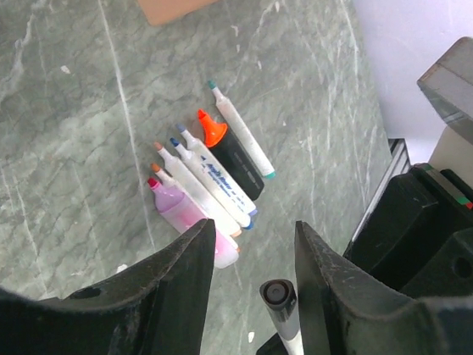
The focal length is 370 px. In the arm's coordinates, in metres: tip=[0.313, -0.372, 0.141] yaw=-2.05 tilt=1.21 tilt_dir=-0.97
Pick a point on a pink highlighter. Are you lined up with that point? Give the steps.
Pink highlighter: at (181, 213)
Spot straight below the gripper: (96, 221)
Offset right in the picture ≈ 0.054 m
Offset up in the picture ≈ 0.007 m
Picture right, in the arm's axes = (cos(yaw), sin(yaw)) = (cos(-2.05), sin(-2.05)) = (-0.461, -0.887)
Picture up, in the arm's axes = (-sin(yaw), cos(yaw)) = (0.887, -0.461)
Move = offset right · picture right + offset up · picture up = 0.054 · (-0.461, -0.887) + 0.007 · (0.887, -0.461) = (-0.019, -0.051) m
Target = tip + move = (0.313, -0.372) + (-0.019, -0.051) = (0.294, -0.423) m
Distance to move = √((-0.019)² + (-0.051)²) = 0.054 m
Lined up (within 0.02 m)? 0.054 ≥ 0.02, so no
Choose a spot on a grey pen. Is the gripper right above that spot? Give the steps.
Grey pen: at (279, 296)
Spot straight below the gripper: (96, 221)
Offset right in the picture ≈ -0.007 m (as if seen from straight overhead; perspective puts the point's pixel right of the landing spot)
Offset up in the picture ≈ -0.024 m
Picture right, in the arm's axes = (cos(yaw), sin(yaw)) = (cos(-2.05), sin(-2.05)) = (-0.461, -0.887)
Picture up, in the arm's axes = (-sin(yaw), cos(yaw)) = (0.887, -0.461)
Move = offset right · picture right + offset up · picture up = -0.007 · (-0.461, -0.887) + (-0.024) · (0.887, -0.461) = (-0.018, 0.017) m
Target = tip + move = (0.313, -0.372) + (-0.018, 0.017) = (0.295, -0.355) m
Distance to move = √((-0.018)² + 0.017²) = 0.025 m
Lined up (within 0.02 m)? 0.025 ≥ 0.02, so no
